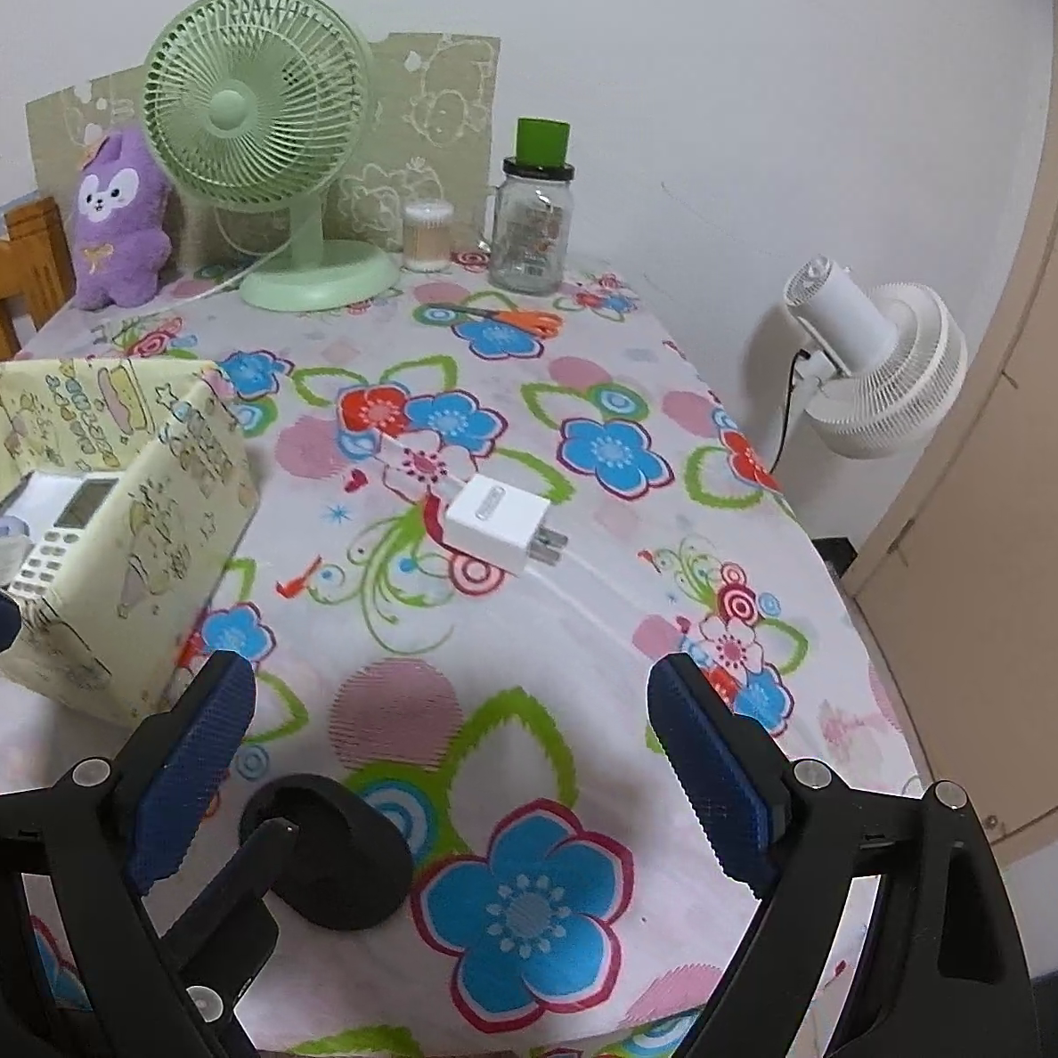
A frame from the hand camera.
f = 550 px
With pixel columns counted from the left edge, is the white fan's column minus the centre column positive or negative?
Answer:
Positive.
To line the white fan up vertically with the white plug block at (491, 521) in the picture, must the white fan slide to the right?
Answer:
No.
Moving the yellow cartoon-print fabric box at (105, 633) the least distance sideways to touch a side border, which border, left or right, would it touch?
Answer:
Left.
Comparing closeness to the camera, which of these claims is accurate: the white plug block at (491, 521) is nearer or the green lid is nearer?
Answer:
The white plug block is nearer.
